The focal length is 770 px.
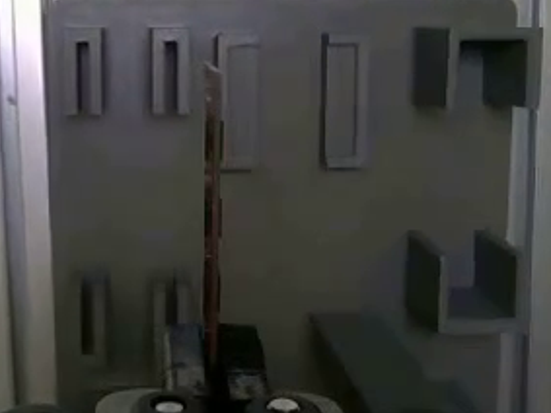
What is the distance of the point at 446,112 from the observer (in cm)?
35.7

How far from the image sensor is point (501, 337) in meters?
0.394

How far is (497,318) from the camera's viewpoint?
1.132ft

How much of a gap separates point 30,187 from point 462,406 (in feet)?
0.711

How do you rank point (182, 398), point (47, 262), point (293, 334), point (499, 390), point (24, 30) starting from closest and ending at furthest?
point (182, 398), point (24, 30), point (47, 262), point (293, 334), point (499, 390)

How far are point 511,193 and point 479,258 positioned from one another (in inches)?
1.36

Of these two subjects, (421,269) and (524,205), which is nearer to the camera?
(421,269)

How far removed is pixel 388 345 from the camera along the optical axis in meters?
0.334

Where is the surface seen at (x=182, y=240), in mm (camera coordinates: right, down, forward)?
(-42, 15, 347)

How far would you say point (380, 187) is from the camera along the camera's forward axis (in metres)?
0.359

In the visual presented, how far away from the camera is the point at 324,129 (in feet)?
1.119

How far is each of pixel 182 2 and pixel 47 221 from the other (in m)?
0.114

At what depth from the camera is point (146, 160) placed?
0.334 meters

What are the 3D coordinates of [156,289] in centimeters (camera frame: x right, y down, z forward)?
(-5.3, 3.7, 34.5)

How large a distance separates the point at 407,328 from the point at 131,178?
146mm

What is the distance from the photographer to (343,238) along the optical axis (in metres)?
0.361

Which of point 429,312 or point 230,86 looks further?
point 429,312

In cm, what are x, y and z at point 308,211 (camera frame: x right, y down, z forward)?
(1.4, 0.2, 35.4)

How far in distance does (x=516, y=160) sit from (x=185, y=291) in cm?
16.4

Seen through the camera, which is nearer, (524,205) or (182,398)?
(182,398)

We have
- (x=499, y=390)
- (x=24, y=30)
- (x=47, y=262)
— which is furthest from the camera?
(x=499, y=390)

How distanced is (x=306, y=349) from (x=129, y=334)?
82mm

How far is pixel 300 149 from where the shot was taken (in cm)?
34.7
